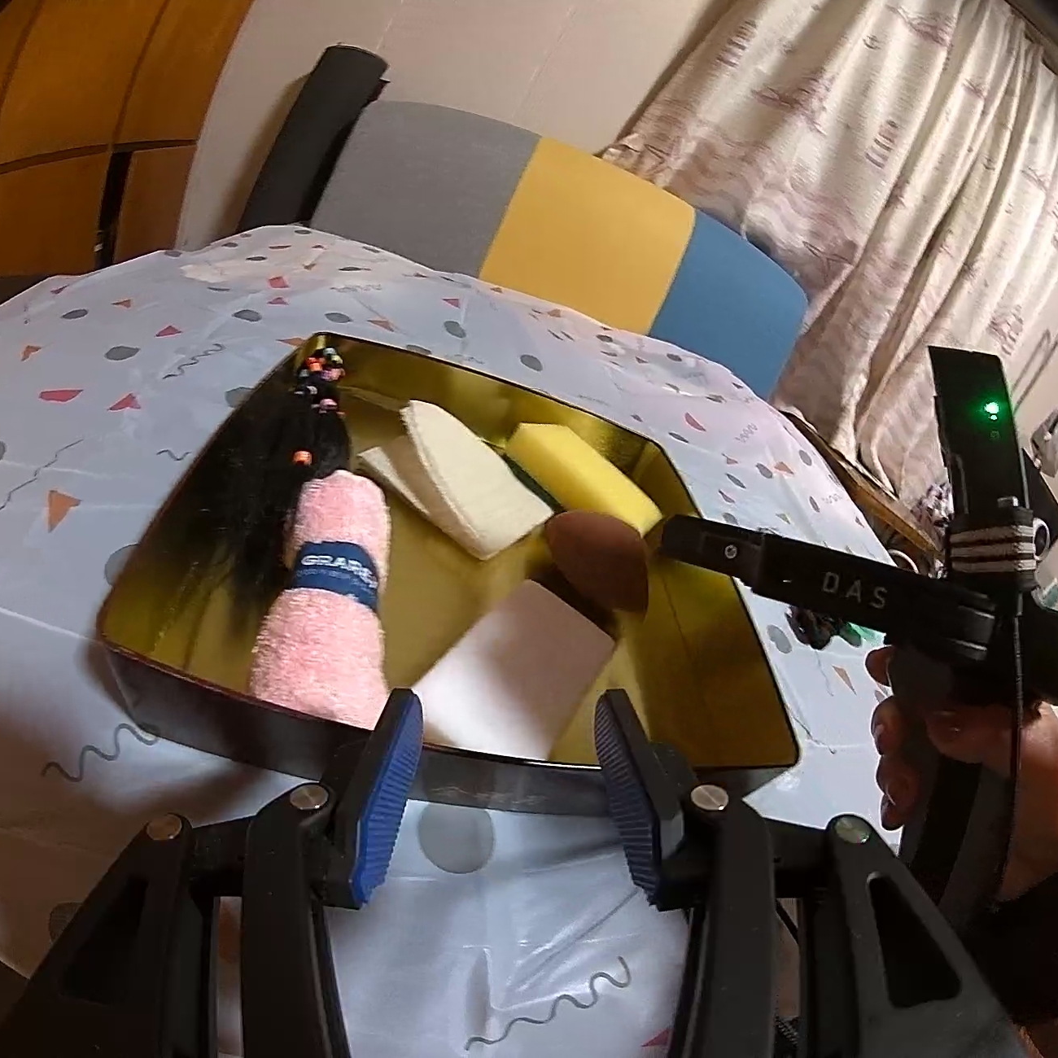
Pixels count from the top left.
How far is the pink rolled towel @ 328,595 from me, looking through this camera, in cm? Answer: roughly 17 centimeters
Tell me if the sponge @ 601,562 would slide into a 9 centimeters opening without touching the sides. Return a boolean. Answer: true
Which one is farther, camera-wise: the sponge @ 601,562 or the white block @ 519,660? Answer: the sponge
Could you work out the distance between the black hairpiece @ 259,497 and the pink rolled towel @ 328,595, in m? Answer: roughly 0.06 meters
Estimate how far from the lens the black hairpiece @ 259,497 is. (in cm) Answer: roughly 19 centimeters
